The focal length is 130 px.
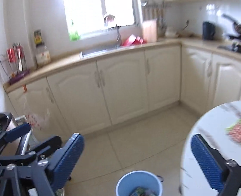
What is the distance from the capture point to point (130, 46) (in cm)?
115.6

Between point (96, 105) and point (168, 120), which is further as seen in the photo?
point (168, 120)

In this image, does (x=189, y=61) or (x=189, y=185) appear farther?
(x=189, y=61)

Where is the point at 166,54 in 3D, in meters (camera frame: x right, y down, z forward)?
(0.451, -0.432, 1.213)

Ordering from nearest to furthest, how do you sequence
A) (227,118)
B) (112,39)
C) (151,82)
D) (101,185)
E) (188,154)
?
(188,154), (227,118), (101,185), (151,82), (112,39)

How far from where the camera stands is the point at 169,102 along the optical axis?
4.986ft

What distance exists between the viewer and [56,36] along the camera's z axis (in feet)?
4.405

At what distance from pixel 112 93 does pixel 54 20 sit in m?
1.147

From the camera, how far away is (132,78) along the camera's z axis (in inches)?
48.03

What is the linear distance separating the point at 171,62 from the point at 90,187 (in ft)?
4.525

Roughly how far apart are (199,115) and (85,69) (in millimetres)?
1240

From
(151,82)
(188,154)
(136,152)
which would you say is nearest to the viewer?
(188,154)

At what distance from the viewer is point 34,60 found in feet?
4.085

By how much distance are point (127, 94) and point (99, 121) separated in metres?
0.388

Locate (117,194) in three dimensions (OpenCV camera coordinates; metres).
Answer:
(-0.036, 0.558, 0.628)

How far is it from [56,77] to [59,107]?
28.6 cm

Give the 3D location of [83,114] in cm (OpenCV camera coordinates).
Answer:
(-35.6, 15.7, 122.9)

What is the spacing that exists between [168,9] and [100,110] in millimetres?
1680

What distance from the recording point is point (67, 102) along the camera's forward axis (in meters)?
1.123

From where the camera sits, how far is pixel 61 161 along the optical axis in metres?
0.078

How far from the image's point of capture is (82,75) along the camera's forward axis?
42.02 inches

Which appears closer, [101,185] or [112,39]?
[101,185]

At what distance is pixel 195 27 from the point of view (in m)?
1.470
